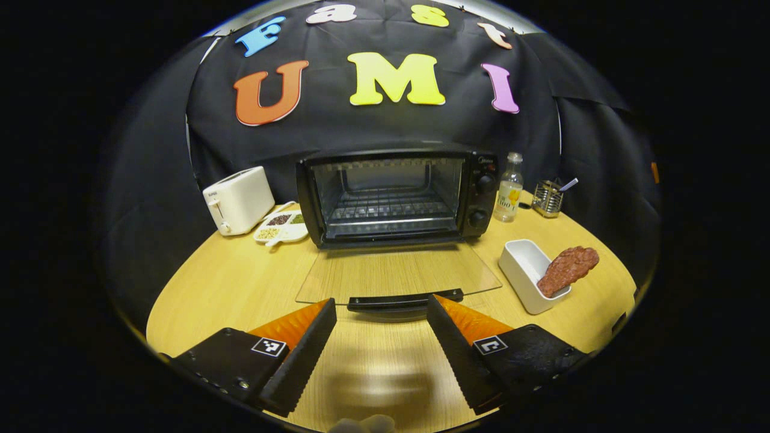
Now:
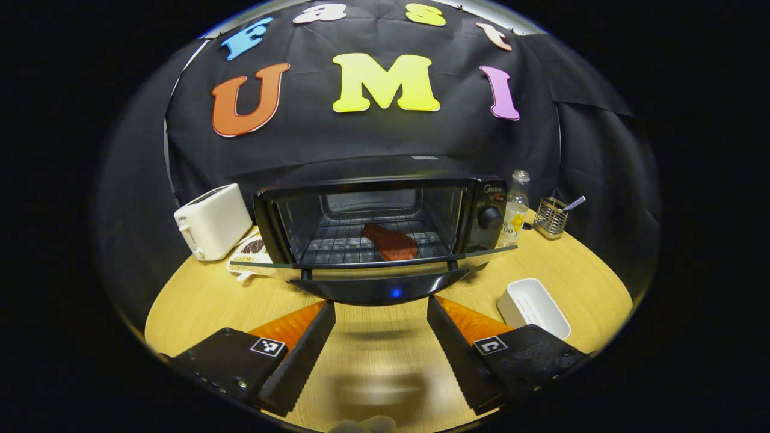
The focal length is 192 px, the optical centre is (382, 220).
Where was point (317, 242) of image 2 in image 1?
[341, 210]
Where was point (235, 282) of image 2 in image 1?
[262, 250]
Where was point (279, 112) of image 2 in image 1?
[300, 104]
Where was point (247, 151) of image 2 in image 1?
[270, 138]
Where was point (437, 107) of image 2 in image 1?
[442, 101]
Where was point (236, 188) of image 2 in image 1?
[261, 170]
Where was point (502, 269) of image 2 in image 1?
[501, 237]
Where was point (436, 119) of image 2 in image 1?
[442, 112]
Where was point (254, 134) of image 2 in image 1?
[277, 123]
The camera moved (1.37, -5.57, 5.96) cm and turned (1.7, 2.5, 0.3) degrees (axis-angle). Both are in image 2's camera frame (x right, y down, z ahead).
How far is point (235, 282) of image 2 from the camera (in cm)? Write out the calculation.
Match in image 1: (262, 250)
Lens distortion: too large to triangulate
Depth by eye ≈ 28.3 cm
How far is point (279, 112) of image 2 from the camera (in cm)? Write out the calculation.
Match in image 1: (300, 104)
Lens distortion: too large to triangulate
Depth by eye ≈ 42.8 cm
